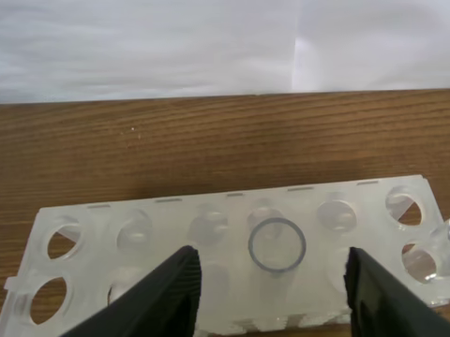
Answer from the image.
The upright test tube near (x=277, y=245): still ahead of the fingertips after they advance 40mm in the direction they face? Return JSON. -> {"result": false}
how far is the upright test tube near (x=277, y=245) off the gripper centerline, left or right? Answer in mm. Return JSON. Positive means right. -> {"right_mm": 2}
